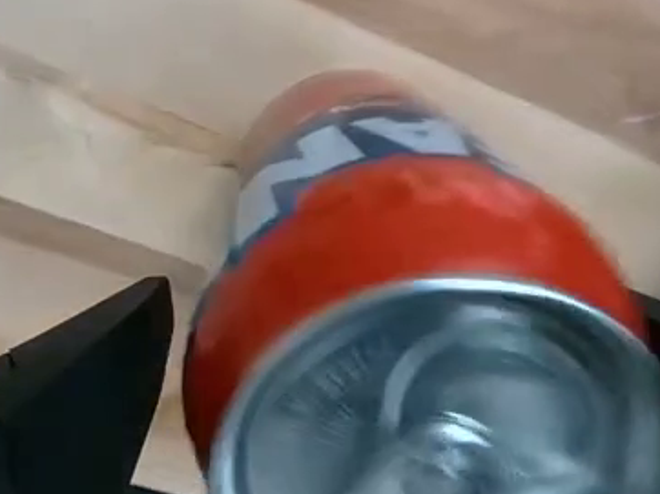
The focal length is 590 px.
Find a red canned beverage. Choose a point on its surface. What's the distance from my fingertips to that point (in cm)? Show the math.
Where the fingertips would meet: at (394, 301), depth: about 10.9 cm
Red canned beverage: at (425, 389), depth: about 6.7 cm
Ahead = object depth - fingertip depth = 6.7 - 10.9 = -4.2 cm
Right of the fingertips: about 0.0 cm
Down from the fingertips: about 0.3 cm
Distance = sqrt(ahead^2 + right^2 + down^2) = sqrt((-4.2)^2 + 0.0^2 + 0.3^2) = 4.2 cm
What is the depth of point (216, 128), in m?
0.173
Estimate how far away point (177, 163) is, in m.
0.176
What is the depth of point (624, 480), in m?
0.074
